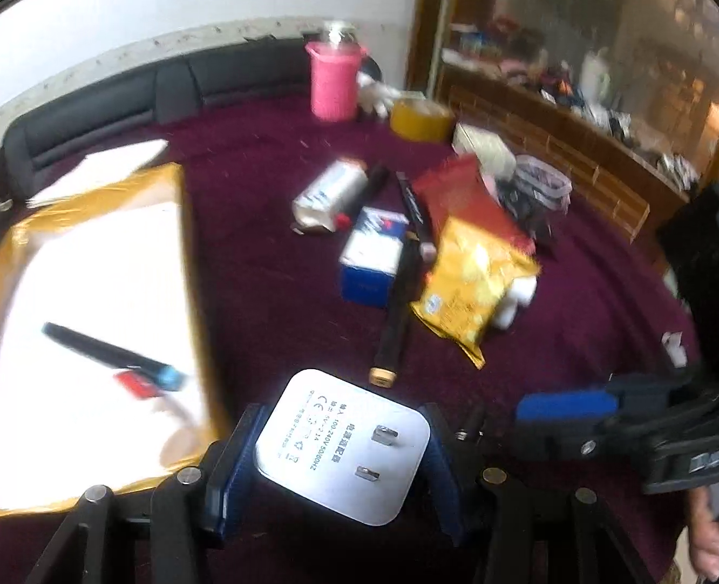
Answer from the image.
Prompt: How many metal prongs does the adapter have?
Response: The adapter has two metal prongs.

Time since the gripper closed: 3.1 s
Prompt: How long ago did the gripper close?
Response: 3.1 s ago

Prompt: In the actual world, the black pen at column 95, row 348 is how far from the spot at column 135, row 383, in inches? No need to be exact. Write numbers in words.
Response: three inches

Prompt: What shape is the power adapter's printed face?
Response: Square with rounded corners

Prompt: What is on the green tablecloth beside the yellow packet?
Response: The tablecloth is dark purple, not green, and a red packet lies beside the yellow one.

Prompt: Which is the more faraway one, the white power adapter at column 316, row 426 or the long black marker at column 397, row 318?
Response: the long black marker

